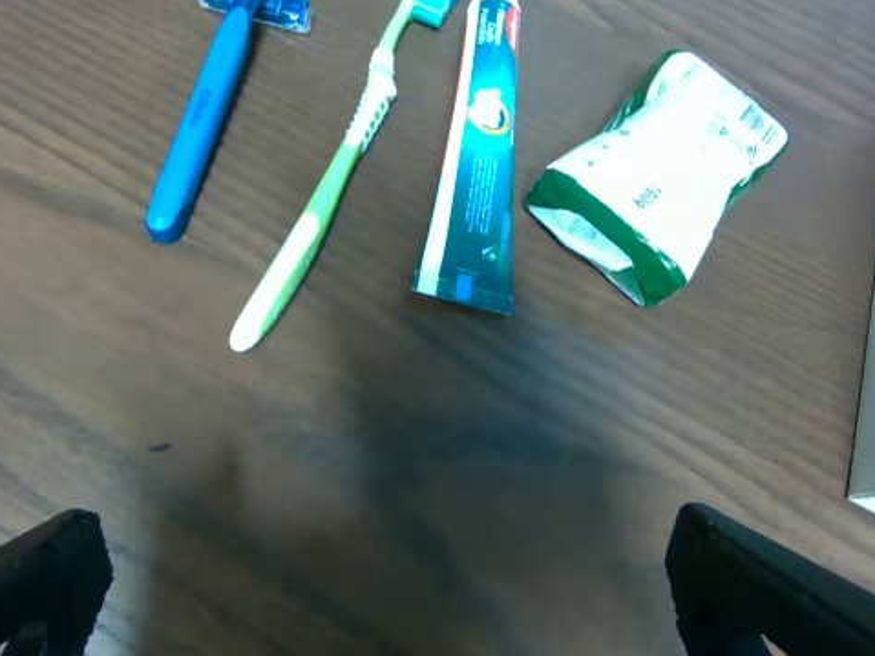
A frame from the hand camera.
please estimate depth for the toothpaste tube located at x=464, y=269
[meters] 0.191 meters
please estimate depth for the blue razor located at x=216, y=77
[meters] 0.202 meters
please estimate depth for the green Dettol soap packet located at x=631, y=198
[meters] 0.183 meters
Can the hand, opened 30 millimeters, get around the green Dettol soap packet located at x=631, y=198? no
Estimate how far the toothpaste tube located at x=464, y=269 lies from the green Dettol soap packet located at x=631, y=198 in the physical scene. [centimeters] 5.5 centimeters
